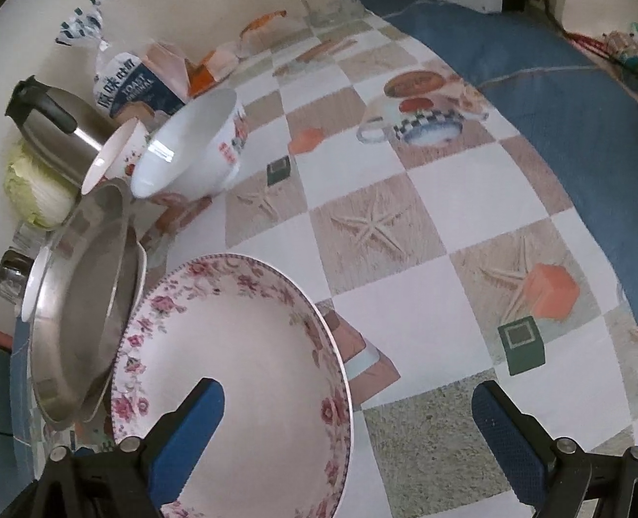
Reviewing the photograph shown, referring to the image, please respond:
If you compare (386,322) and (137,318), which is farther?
(137,318)

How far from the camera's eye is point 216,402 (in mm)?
95

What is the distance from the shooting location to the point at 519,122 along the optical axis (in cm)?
15.9

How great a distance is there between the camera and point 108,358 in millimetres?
160

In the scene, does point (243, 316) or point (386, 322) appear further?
point (243, 316)

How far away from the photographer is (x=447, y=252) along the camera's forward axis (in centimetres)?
14.5

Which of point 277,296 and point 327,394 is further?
point 277,296

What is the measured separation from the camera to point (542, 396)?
0.097 m

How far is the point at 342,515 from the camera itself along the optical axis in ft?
0.354

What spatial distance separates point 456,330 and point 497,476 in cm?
7.5

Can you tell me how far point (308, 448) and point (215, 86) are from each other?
1.459 ft

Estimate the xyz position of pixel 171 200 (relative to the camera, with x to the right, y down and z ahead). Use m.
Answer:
(-0.108, -0.045, 0.197)

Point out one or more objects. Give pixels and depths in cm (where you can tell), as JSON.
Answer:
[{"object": "steel thermos", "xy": [51, 129]}, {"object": "bread bag", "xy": [132, 87], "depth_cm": 31.5}, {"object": "cabbage", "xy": [32, 190]}]

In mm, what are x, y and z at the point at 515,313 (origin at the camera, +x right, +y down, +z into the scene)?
(93, 24, 118)

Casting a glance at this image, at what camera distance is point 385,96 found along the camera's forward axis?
0.215 meters

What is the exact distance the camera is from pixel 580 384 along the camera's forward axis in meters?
0.089

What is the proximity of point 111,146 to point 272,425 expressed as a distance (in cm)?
40.1

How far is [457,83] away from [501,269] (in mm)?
166
